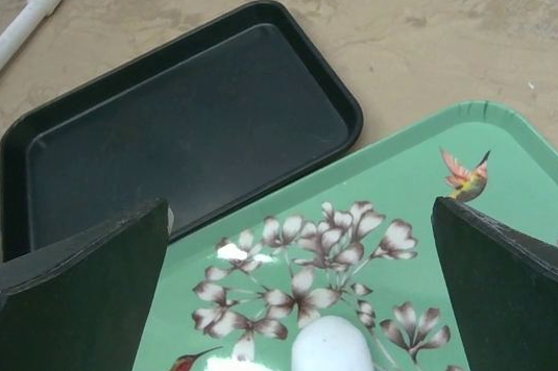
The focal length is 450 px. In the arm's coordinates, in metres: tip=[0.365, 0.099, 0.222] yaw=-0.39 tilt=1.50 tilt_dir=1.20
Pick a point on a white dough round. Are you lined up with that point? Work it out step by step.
White dough round: at (331, 350)
Spot straight below the gripper: (372, 351)
Gap right in the image ≈ -0.025 m
Gap up in the image ≈ 0.000 m
Image right, in the arm's axes = (cos(yaw), sin(yaw)) = (cos(-0.39), sin(-0.39)) = (0.925, -0.380)
Image up, in the arm's axes = (-sin(yaw), cos(yaw)) = (0.380, 0.925)
Move = gap right × image right + gap up × image up = -0.025 × (0.925, -0.380) + 0.000 × (0.380, 0.925) = (-0.023, 0.010) m
New position = tip + move = (0.365, 0.099) + (-0.023, 0.010) = (0.342, 0.109) m
Distance to move = √((-0.023)² + 0.010²) = 0.025 m
Lined up (within 0.02 m)? 0.025 ≥ 0.02, so no
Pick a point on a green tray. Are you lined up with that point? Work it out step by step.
Green tray: at (261, 272)
Spot straight below the gripper: (372, 351)
Gap right in the image ≈ -0.081 m
Gap up in the image ≈ 0.063 m
Image right, in the arm's axes = (cos(yaw), sin(yaw)) = (cos(-0.39), sin(-0.39)) = (0.925, -0.380)
Image up, in the arm's axes = (-sin(yaw), cos(yaw)) = (0.380, 0.925)
Move = gap right × image right + gap up × image up = -0.081 × (0.925, -0.380) + 0.063 × (0.380, 0.925) = (-0.051, 0.089) m
New position = tip + move = (0.365, 0.099) + (-0.051, 0.089) = (0.314, 0.188) m
Distance to move = √((-0.051)² + 0.089²) = 0.103 m
Lined up (within 0.02 m)? 0.103 ≥ 0.02, so no
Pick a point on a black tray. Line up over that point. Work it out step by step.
Black tray: at (217, 118)
Spot straight below the gripper: (372, 351)
Gap right in the image ≈ -0.134 m
Gap up in the image ≈ 0.227 m
Image right, in the arm's axes = (cos(yaw), sin(yaw)) = (cos(-0.39), sin(-0.39)) = (0.925, -0.380)
Image up, in the arm's axes = (-sin(yaw), cos(yaw)) = (0.380, 0.925)
Move = gap right × image right + gap up × image up = -0.134 × (0.925, -0.380) + 0.227 × (0.380, 0.925) = (-0.038, 0.261) m
New position = tip + move = (0.365, 0.099) + (-0.038, 0.261) = (0.327, 0.360) m
Distance to move = √((-0.038)² + 0.261²) = 0.264 m
Lined up before the move (within 0.02 m)? 0.264 ≥ 0.02, so no
